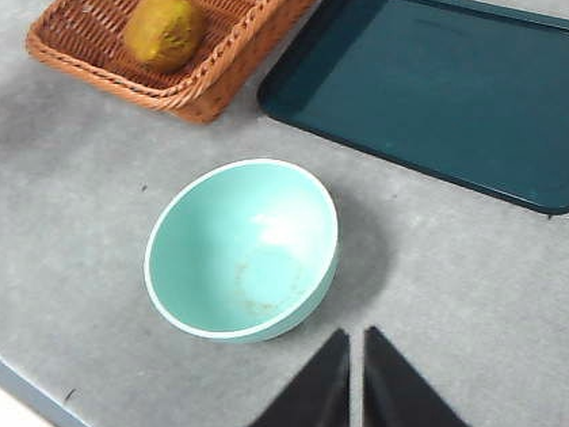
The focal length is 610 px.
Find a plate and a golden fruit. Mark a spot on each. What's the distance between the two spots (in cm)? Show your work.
Plate: pixel (465, 87), depth ≈ 45.6 cm
Golden fruit: pixel (163, 29), depth ≈ 48.1 cm
Difference in the image plane ≈ 23.8 cm
Depth difference = 48.1 - 45.6 = 2.5 cm
Straight-line distance = sqrt(difference in the image plane^2 + depth difference^2) = sqrt(23.8^2 + 2.5^2) = 23.9 cm
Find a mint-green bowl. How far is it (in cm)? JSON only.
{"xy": [244, 248], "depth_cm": 42.2}
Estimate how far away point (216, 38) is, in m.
0.536
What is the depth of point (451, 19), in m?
0.496
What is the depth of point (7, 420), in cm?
39.5
